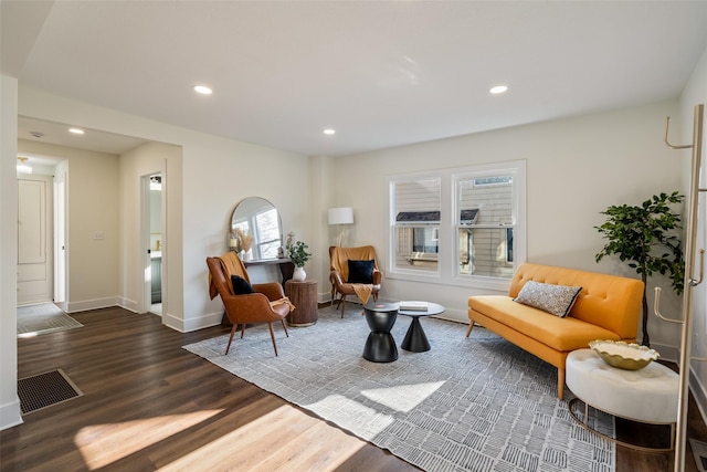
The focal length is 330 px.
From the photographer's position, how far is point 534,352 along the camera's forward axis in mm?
2785

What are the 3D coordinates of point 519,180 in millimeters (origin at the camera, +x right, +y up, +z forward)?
(2052, 682, 4094)

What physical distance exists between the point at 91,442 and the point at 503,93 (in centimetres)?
406

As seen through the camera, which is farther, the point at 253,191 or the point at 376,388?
the point at 253,191

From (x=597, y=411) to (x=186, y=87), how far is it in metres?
4.12

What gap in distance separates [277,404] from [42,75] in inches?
127

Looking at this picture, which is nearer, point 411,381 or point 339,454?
point 339,454

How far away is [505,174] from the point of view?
14.0 ft

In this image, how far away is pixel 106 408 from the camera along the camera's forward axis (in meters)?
2.40

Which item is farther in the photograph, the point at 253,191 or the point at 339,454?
the point at 253,191

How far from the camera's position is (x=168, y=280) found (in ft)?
14.4

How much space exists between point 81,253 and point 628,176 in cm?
739

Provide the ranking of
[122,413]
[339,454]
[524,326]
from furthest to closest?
[524,326], [122,413], [339,454]

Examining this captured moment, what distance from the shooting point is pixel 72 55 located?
2.39m

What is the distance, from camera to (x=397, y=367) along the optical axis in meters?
3.05

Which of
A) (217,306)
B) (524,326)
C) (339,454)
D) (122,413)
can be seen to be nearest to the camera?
(339,454)

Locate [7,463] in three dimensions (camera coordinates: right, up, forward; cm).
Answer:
(-190, -125, 182)

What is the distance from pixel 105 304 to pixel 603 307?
6.75m

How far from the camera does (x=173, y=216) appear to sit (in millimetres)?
4281

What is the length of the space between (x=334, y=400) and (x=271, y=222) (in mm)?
3184

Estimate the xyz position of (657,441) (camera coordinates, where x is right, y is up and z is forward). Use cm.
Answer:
(186, -125, 202)

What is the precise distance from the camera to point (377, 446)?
6.50 ft

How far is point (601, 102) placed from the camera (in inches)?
128
